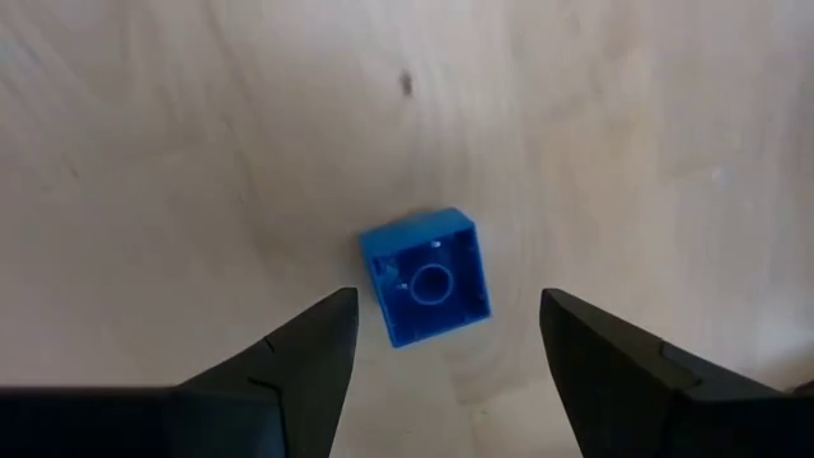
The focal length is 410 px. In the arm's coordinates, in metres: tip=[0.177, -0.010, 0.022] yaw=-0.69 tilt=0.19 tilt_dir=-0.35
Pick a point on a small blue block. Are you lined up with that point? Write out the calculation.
Small blue block: pixel (426, 279)
Spot straight below the gripper: (430, 268)
Offset right in the picture ≈ -0.001 m
Offset up in the picture ≈ -0.003 m
Picture right, in the arm's axes = (cos(yaw), sin(yaw)) = (cos(-0.69), sin(-0.69)) = (0.771, -0.637)
Picture up, in the arm's axes = (-sin(yaw), cos(yaw)) = (0.637, 0.771)
Move = offset right × picture right + offset up × picture up = -0.001 × (0.771, -0.637) + (-0.003) × (0.637, 0.771) = (-0.003, -0.002) m
New position = tip + move = (0.177, -0.010) + (-0.003, -0.002) = (0.174, -0.012) m
Length of the move = √((-0.003)² + (-0.002)²) = 0.004 m
Lined up (within 0.02 m)? 0.004 < 0.02, so yes
